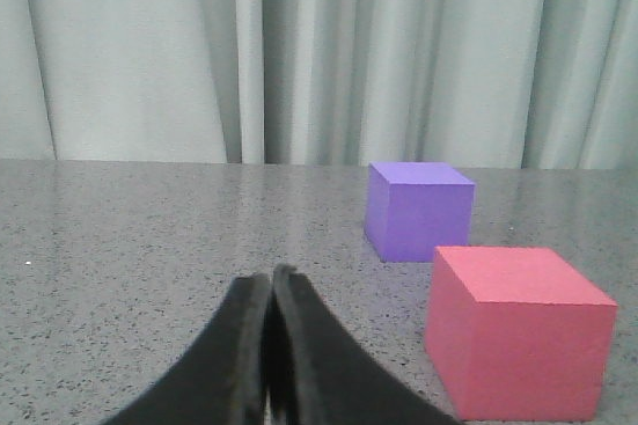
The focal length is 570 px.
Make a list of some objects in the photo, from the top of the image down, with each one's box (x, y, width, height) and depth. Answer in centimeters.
- purple box: [365, 162, 110, 100], 40.1 cm
- red box: [425, 247, 192, 173], 24.1 cm

